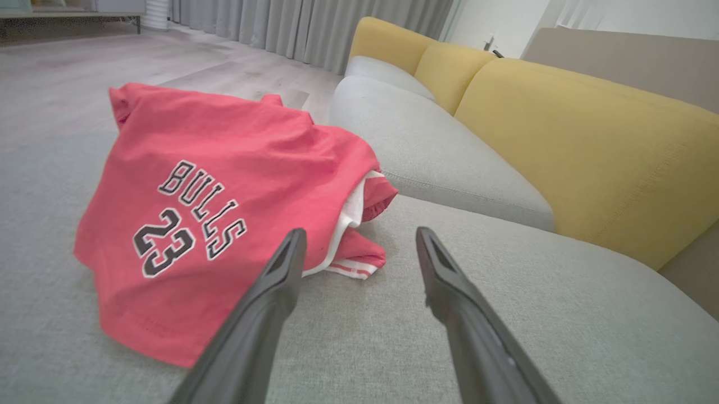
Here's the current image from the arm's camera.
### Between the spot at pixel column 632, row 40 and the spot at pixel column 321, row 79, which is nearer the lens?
spot at pixel column 632, row 40

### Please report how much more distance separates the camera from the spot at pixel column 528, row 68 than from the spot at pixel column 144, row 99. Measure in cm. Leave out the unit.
92.3

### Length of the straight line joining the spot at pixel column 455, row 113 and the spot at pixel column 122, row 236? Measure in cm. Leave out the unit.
165.5

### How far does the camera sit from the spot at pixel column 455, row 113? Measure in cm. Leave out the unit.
154.8

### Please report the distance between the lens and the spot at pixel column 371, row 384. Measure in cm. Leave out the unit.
17.5

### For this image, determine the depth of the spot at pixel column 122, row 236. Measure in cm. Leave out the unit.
15.9

